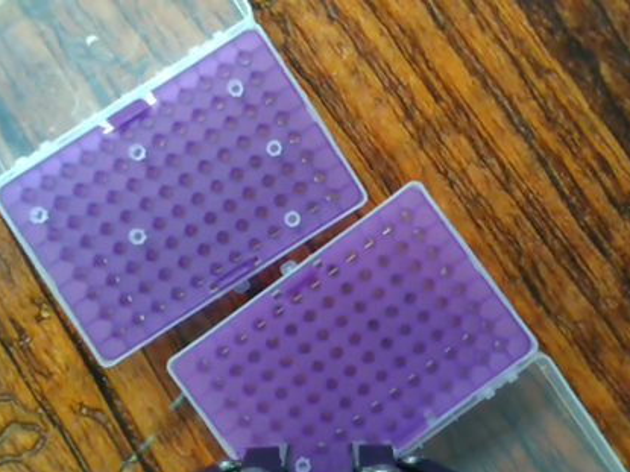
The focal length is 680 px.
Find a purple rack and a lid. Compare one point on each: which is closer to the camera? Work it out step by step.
Purple rack: pixel (381, 339), depth ≈ 26.8 cm
Lid: pixel (38, 66), depth ≈ 30.7 cm
Comparison: 26.8 < 30.7
Answer: purple rack
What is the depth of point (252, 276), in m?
0.293
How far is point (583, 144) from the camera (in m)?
0.313
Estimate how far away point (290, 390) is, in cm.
26.6
